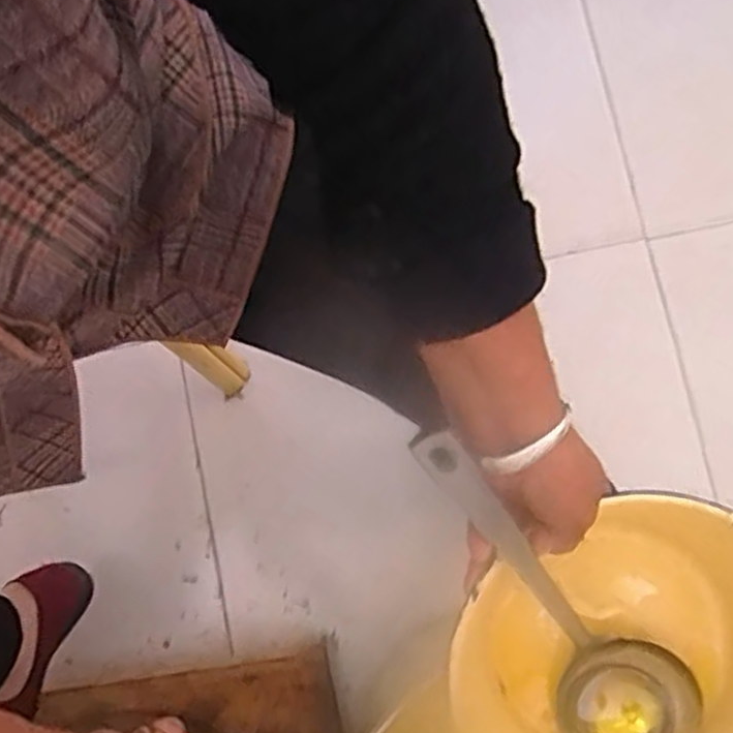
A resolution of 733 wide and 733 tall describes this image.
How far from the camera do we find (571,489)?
15.80 inches

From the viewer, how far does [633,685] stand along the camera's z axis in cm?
51.1

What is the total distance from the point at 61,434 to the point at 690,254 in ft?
2.639

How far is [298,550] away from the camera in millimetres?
961

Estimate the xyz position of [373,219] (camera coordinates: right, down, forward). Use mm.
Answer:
(3, -65, 359)

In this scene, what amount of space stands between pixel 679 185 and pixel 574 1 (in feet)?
0.929

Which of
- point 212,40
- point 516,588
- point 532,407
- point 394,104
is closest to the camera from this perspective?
point 394,104

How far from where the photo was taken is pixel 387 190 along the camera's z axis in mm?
333

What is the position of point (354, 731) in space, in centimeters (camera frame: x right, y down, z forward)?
(-1.5, 42.8, 91.1)

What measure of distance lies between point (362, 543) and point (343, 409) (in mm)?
164

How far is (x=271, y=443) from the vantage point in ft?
3.222

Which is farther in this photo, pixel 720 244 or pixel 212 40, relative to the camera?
pixel 720 244

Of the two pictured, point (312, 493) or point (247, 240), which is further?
point (312, 493)

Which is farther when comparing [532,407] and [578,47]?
[578,47]

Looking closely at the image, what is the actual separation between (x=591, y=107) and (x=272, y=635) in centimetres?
76.5

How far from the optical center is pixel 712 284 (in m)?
0.985

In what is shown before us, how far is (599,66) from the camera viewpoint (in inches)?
41.11

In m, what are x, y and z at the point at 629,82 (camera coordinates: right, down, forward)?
(0.337, -0.363, 1.037)

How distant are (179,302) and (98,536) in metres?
0.607

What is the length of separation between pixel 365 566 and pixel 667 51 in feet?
2.487

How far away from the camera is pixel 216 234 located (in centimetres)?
43.7

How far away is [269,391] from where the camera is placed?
985mm

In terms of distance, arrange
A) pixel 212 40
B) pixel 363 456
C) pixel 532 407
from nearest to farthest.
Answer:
pixel 532 407 < pixel 212 40 < pixel 363 456
